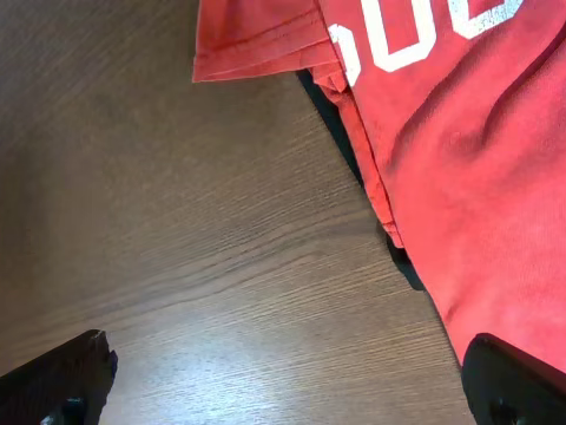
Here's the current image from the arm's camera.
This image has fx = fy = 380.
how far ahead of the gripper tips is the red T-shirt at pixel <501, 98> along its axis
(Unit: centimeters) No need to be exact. About 10 cm along the axis.
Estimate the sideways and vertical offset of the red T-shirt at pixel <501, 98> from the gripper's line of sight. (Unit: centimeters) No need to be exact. Go 9 cm to the right and 5 cm up.
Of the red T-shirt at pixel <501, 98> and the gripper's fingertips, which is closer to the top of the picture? The red T-shirt at pixel <501, 98> is closer to the top edge than the gripper's fingertips.
